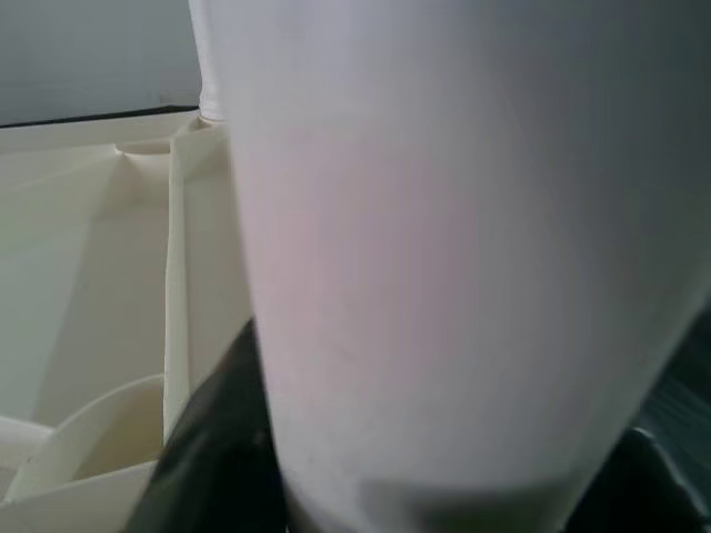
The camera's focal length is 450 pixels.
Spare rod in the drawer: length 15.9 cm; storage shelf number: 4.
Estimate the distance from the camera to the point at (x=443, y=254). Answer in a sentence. The z-distance from the camera to the point at (x=443, y=254) is 1.9 in.
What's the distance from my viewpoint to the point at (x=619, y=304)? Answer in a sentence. From where the picture was taken, the point at (x=619, y=304) is about 2.0 in away.
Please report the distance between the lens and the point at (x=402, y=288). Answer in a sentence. The point at (x=402, y=288) is at a depth of 2.0 in.
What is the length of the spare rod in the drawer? The spare rod in the drawer is 15.9 cm long.
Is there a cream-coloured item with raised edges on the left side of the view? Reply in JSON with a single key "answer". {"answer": "yes"}
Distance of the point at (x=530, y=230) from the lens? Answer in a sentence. The photo places the point at (x=530, y=230) at a depth of 1.8 in.
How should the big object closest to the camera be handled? Grip its sides gently and evenly.
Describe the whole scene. A smooth, pale, tapered object fills most of the view, blurred because it is so near the lens. Dark parts show on either side of its lower end, and a cream-coloured piece with raised walls and curved corners lies to the left. The background at the top left is plain grey.
